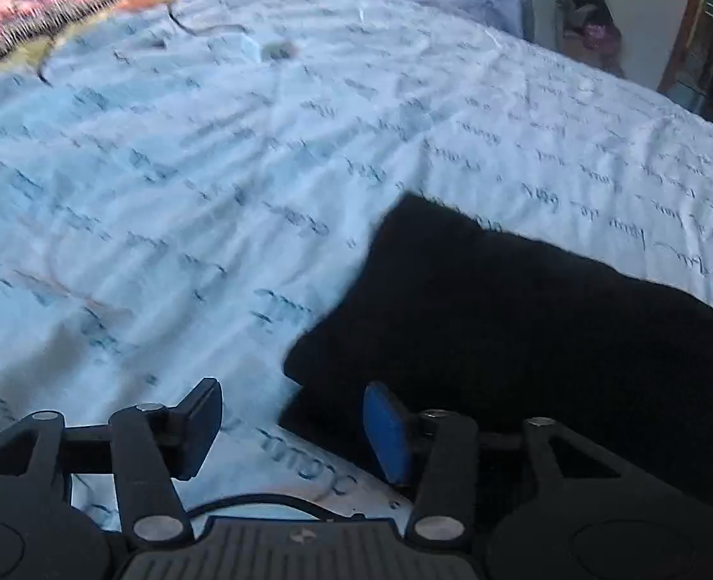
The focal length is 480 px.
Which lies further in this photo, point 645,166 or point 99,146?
point 645,166

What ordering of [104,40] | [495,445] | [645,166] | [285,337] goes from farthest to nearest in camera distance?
[104,40] → [645,166] → [285,337] → [495,445]

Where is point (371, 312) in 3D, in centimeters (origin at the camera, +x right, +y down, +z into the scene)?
(0.8, 1.1, 24.3)

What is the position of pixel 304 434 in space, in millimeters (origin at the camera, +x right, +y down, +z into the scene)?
(-22, 64, 202)

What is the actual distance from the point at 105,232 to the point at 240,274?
0.313 ft

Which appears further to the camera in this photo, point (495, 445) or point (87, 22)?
point (87, 22)

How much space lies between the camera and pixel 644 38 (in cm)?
198.7

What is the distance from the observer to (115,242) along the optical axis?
26.3cm

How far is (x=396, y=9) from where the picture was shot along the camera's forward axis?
2.262 feet

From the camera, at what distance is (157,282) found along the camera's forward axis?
24.8cm

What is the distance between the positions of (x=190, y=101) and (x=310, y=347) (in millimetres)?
284

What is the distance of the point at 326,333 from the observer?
0.765ft

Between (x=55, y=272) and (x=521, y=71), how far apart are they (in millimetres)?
592

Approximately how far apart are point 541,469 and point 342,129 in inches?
13.47

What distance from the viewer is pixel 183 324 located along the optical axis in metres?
0.233

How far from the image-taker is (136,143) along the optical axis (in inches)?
13.12

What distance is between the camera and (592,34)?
73.25 inches

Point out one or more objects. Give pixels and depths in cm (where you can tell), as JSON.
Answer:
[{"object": "light blue bedspread", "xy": [113, 205], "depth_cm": 28.5}, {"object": "black pants", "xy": [551, 333]}, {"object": "patterned blanket", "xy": [6, 19], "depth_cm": 66.7}]
